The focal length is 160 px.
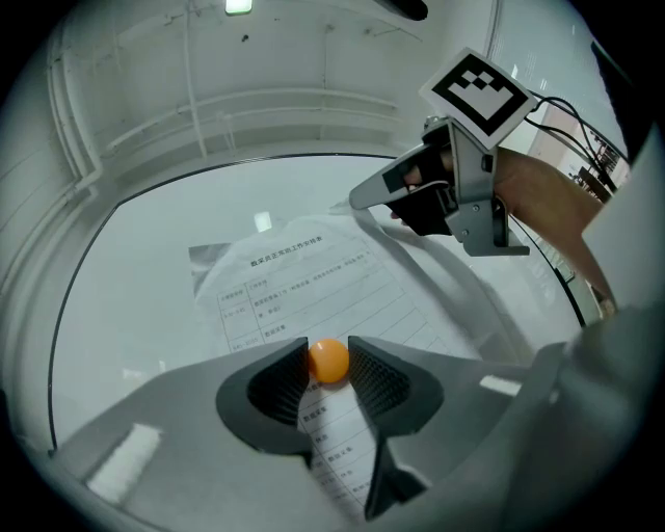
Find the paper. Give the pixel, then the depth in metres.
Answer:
(301, 287), 0.136 metres

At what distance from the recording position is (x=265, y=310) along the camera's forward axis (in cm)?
12.1

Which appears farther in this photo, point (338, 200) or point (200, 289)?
point (338, 200)

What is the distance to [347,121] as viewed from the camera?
154.5 cm

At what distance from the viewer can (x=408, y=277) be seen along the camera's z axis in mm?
152

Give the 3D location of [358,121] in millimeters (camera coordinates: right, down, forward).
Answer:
(352, -1825, 1577)

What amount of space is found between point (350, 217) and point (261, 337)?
0.535 feet

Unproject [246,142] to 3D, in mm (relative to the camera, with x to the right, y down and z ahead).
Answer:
(-1055, -1509, 1526)

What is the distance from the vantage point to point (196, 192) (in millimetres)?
217

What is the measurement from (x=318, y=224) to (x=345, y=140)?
2447 millimetres

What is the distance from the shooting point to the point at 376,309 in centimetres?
12.9

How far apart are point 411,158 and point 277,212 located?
16.3 centimetres

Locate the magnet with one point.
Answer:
(329,361)

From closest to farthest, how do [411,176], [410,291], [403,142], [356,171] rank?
[411,176] → [410,291] → [356,171] → [403,142]

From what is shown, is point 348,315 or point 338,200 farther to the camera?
point 338,200

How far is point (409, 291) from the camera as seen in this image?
14.2cm

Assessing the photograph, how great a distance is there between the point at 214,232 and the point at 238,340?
0.442ft

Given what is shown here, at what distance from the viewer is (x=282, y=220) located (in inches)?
7.22

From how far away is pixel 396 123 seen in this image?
168.1 centimetres
